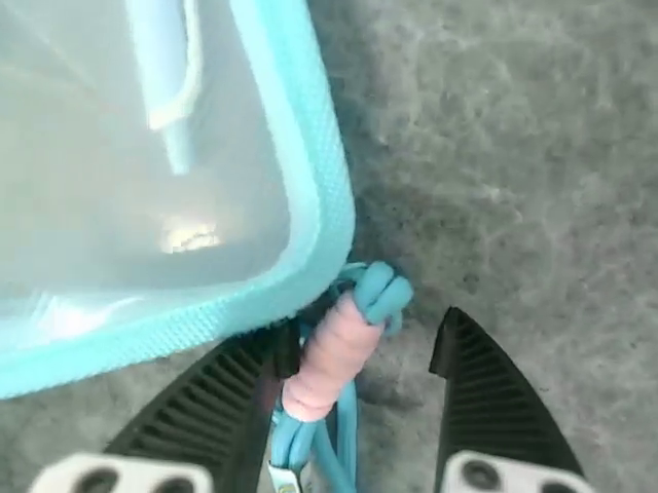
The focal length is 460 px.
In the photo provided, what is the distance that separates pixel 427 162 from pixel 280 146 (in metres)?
0.036

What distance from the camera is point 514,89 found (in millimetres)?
110

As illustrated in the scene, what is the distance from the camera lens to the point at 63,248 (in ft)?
0.413

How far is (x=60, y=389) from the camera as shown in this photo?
13.8 cm

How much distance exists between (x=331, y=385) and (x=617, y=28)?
0.108 meters

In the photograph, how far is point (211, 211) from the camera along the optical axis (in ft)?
0.398

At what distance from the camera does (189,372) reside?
0.101 m

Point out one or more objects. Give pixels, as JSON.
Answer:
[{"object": "pull cord", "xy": [331, 350]}]

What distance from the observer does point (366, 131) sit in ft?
0.374

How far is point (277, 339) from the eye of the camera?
11.5 centimetres

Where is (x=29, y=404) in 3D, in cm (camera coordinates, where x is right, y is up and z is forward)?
(-9.3, -4.8, 14.0)

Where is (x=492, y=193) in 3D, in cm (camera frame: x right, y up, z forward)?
(3.9, 1.3, 11.7)

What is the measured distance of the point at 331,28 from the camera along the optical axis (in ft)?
0.356

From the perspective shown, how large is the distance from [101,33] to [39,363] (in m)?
0.080

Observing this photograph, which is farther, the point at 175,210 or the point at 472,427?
the point at 175,210

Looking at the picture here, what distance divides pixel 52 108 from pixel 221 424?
0.292 ft

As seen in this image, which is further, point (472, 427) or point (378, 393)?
point (378, 393)

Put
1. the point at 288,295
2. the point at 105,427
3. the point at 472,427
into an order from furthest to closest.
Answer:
the point at 105,427
the point at 288,295
the point at 472,427
